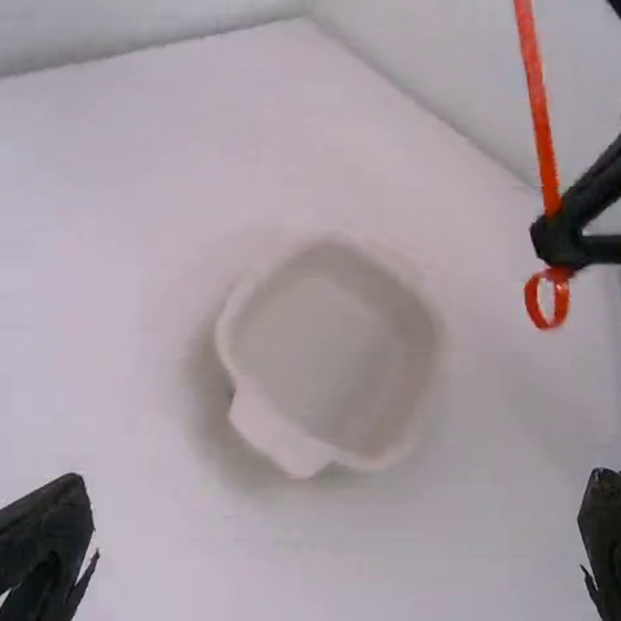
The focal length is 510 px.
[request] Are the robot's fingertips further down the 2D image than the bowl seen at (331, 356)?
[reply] Yes.
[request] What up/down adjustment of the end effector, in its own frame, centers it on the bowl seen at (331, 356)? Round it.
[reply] Down: 5in.
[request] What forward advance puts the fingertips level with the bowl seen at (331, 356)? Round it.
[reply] Approximately 10in.
